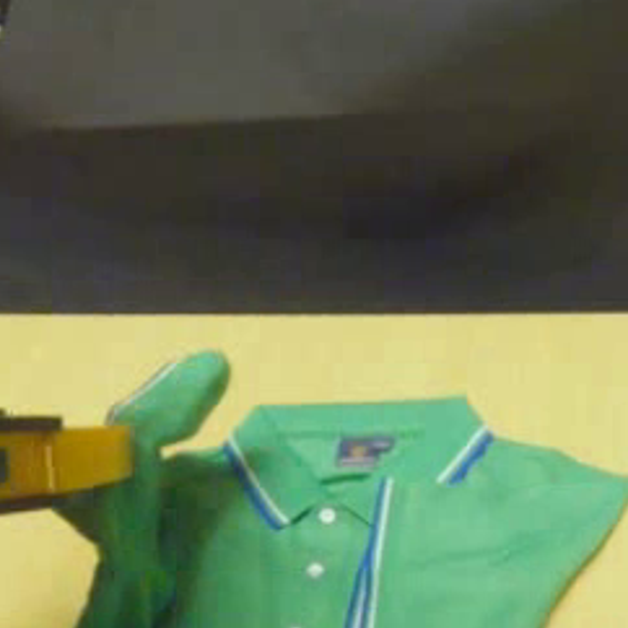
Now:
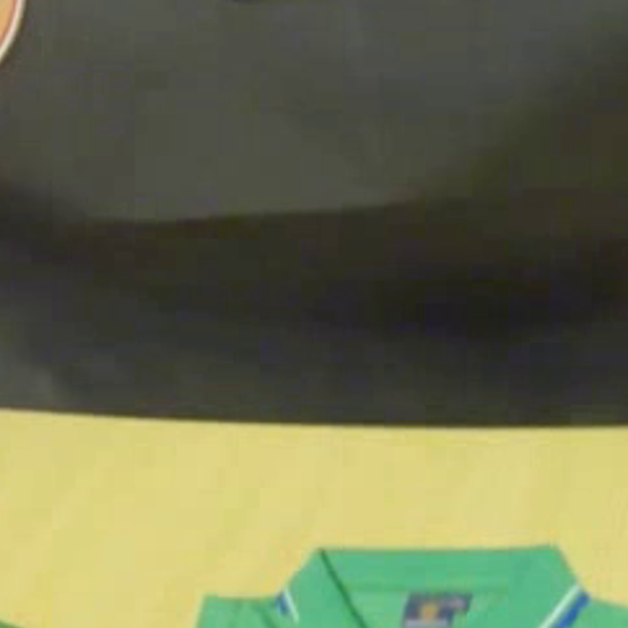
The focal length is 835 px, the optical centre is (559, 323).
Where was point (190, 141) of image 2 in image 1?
[154, 59]
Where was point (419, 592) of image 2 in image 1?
[348, 437]
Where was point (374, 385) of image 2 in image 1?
[288, 286]
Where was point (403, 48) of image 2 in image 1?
out of view
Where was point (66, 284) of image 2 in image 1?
[5, 193]
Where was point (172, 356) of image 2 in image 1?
[99, 263]
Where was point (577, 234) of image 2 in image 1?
[483, 149]
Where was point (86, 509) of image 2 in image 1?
[26, 389]
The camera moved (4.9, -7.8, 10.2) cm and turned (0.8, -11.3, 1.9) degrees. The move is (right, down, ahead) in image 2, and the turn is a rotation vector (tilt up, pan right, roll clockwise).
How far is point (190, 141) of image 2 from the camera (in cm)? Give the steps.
Match in image 1: (154, 59)
Lens distortion: too large to triangulate
Depth ≈ 53.2 cm
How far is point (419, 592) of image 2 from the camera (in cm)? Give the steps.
Match in image 1: (348, 437)
Lens distortion: too large to triangulate
Depth ≈ 43.6 cm
